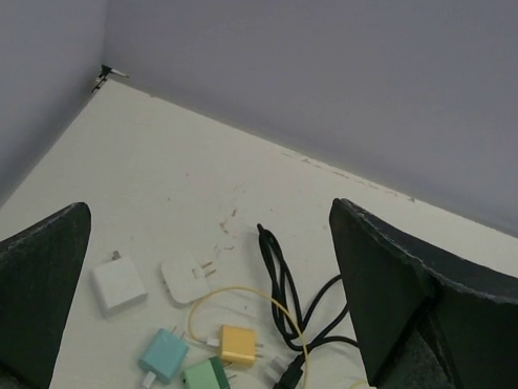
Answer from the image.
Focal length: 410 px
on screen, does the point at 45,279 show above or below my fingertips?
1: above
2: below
2

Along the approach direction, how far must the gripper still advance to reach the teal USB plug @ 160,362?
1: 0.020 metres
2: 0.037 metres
2

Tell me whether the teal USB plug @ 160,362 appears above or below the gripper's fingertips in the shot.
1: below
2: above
1

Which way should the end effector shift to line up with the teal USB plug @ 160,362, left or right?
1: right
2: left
2

